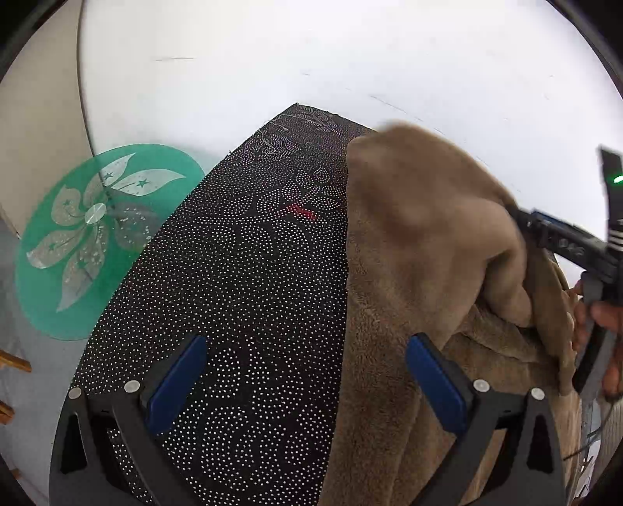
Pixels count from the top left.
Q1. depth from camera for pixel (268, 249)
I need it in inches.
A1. Seen from the camera, pixel (268, 249) lies at a depth of 6.2 in.

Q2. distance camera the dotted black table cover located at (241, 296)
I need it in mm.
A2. From the lens, the dotted black table cover located at (241, 296) is about 134 mm away.

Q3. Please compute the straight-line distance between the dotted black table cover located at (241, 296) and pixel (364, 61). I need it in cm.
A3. Going straight from the dotted black table cover located at (241, 296) to pixel (364, 61) covers 36.4 cm.

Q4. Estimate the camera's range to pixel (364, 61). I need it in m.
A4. The depth of pixel (364, 61) is 0.255 m.

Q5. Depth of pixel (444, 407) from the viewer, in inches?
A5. From where the picture was taken, pixel (444, 407) is about 2.5 in away.

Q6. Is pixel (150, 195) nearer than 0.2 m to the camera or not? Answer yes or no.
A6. No

